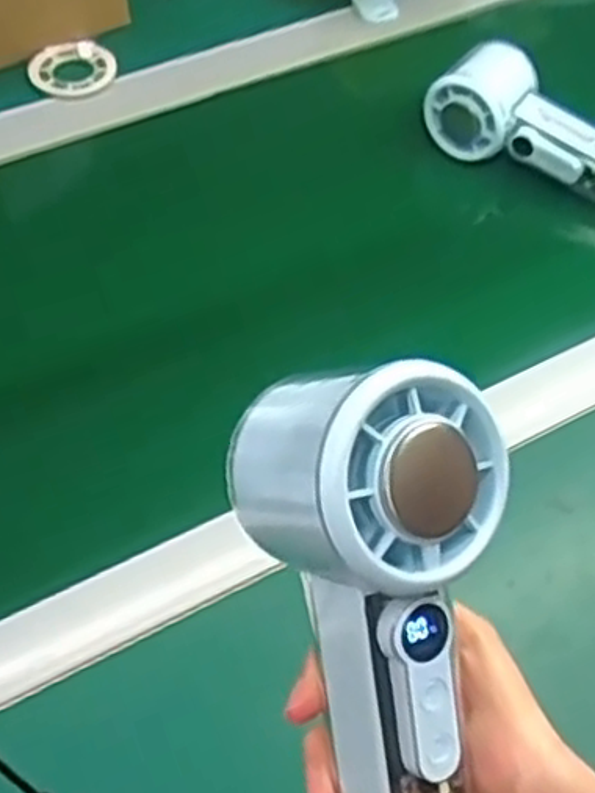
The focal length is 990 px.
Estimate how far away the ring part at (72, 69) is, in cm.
67.7
